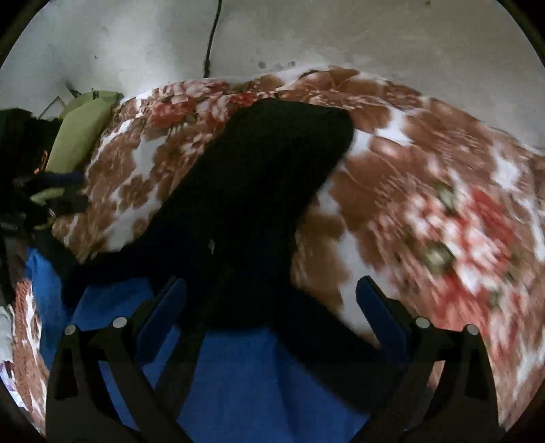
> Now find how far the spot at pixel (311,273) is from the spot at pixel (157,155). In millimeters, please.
Around 349mm.
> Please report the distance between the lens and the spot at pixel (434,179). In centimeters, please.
The spot at pixel (434,179) sits about 24.4cm away.
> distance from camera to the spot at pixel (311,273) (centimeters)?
I'd estimate 24.3cm.
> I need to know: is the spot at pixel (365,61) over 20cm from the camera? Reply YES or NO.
YES.
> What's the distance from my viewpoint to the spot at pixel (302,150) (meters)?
The camera is 0.256m from the spot at pixel (302,150).
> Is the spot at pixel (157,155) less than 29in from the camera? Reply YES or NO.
YES.
